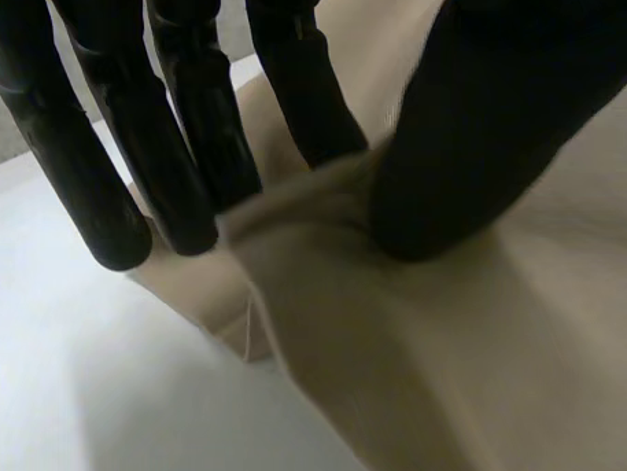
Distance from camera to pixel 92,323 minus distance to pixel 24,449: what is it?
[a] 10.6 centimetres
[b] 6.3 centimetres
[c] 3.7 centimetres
[b]

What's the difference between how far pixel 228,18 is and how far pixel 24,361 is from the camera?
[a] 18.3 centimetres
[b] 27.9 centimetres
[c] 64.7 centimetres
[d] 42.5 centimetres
[d]

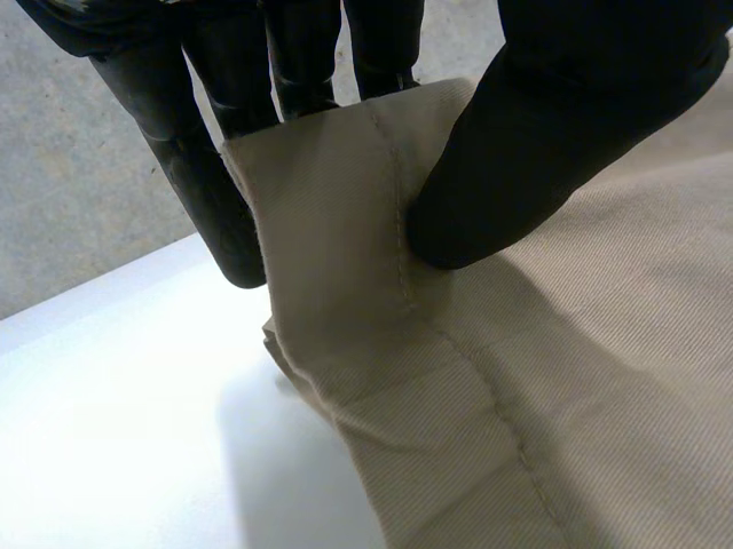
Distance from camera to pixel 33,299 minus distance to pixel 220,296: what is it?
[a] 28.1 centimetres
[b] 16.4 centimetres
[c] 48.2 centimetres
[b]

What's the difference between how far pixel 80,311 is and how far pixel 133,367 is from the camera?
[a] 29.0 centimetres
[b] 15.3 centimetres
[b]

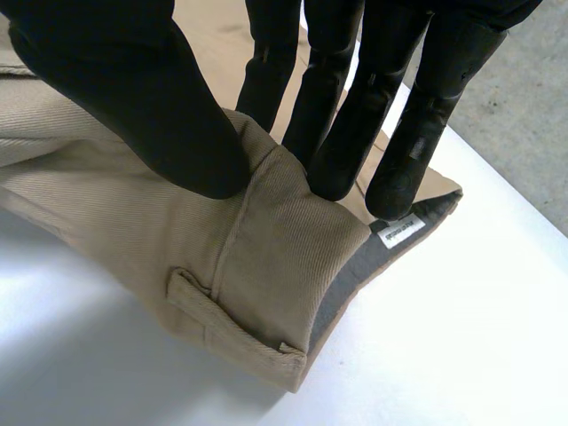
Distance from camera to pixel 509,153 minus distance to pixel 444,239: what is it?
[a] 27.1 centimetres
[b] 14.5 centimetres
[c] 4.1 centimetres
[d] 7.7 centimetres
[a]

